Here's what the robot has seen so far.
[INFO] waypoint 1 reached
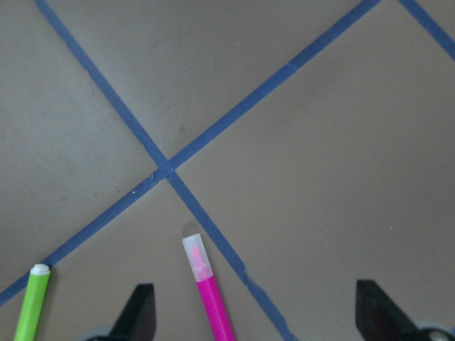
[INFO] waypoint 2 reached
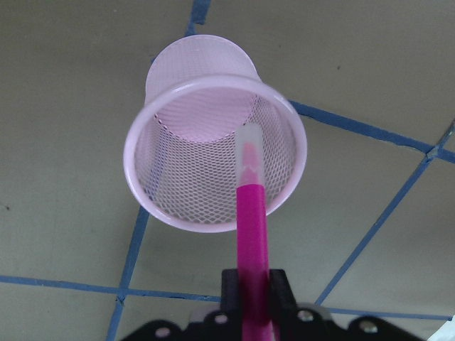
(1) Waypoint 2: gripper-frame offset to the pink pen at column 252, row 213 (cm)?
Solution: 0.1 cm to the left, 3.8 cm up, 0.2 cm back
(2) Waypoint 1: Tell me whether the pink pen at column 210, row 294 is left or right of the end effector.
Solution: left
